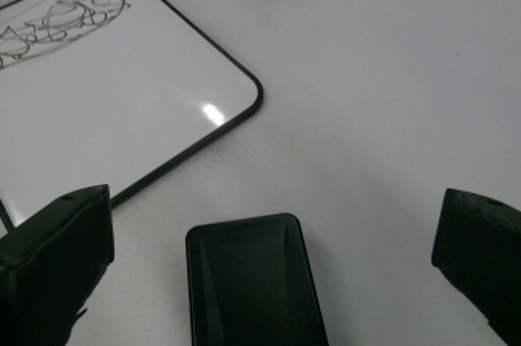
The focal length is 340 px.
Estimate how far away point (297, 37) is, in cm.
23.4
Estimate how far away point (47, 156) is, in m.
0.190
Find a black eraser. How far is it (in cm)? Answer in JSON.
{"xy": [255, 288], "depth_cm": 13.0}
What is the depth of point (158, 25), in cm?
24.0
